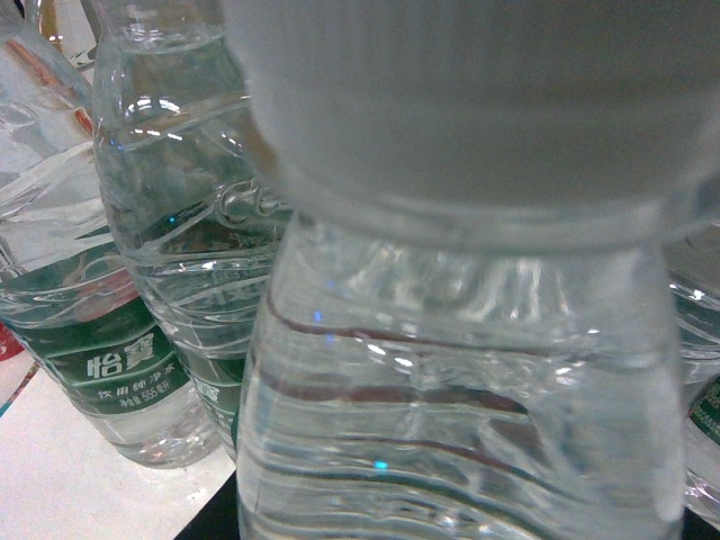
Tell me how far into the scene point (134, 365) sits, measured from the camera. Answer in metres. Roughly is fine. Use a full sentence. Point (134, 365) is at a depth of 0.17 metres.
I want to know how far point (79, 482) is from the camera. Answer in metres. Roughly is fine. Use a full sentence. From where the picture was taken, point (79, 482) is about 0.23 metres away.
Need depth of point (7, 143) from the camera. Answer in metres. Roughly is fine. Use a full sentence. The camera's distance to point (7, 143) comes out to 0.12 metres.
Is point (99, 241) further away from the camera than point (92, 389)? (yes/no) no
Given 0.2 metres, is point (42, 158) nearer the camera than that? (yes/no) yes
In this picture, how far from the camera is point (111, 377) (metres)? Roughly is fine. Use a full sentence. Seen from the camera, point (111, 377) lies at a depth of 0.17 metres.
